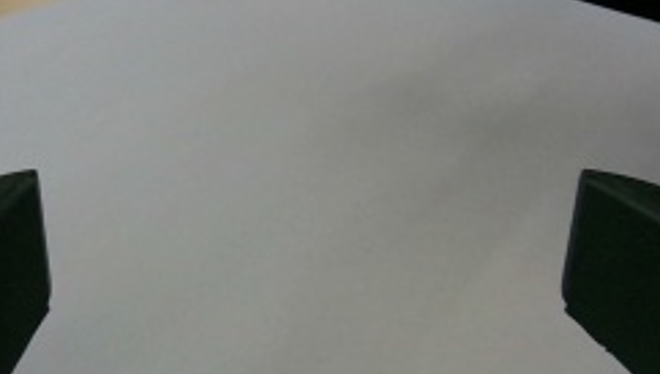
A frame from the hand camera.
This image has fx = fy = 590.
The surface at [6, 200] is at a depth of 7.7 centimetres.
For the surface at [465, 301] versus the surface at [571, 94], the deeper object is the surface at [571, 94].
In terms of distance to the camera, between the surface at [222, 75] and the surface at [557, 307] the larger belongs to the surface at [222, 75].
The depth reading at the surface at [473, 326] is 27.0 centimetres.
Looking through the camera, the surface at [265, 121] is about 37.0 centimetres away.
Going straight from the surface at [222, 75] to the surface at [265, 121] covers 6.2 centimetres.
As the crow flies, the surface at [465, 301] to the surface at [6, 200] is 23.4 centimetres.
